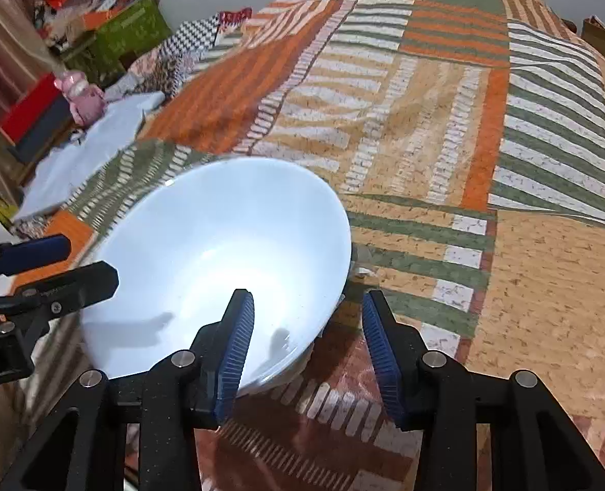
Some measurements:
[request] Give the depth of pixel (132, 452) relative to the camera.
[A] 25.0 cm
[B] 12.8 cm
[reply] B
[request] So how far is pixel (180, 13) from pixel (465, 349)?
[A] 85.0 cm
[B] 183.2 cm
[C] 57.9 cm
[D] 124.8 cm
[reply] B
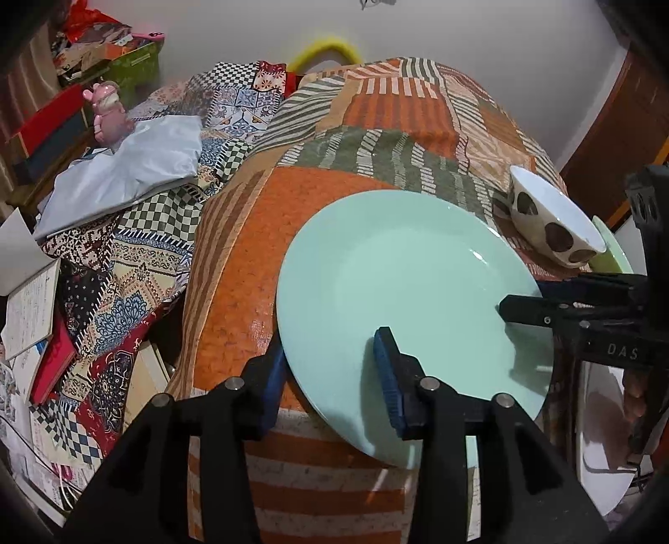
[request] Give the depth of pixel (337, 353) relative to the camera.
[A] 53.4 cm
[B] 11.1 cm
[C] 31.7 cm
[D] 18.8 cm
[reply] B
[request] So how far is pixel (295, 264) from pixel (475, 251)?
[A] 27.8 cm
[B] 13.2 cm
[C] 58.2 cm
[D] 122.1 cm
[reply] B
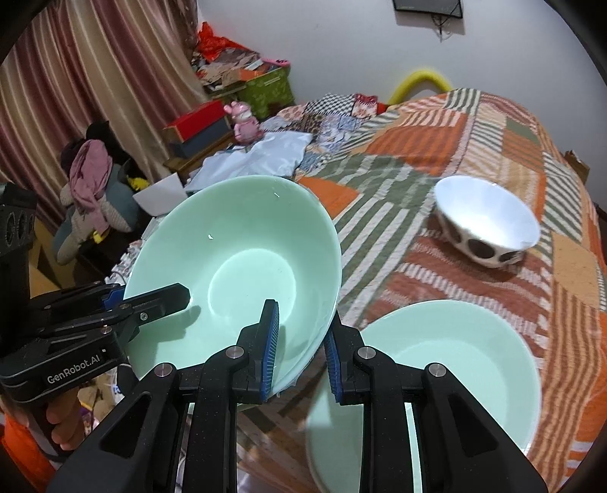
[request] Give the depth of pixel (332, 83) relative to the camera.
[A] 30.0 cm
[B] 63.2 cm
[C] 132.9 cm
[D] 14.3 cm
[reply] C
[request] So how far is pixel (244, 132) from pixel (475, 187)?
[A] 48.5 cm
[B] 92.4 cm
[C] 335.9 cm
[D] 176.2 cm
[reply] B
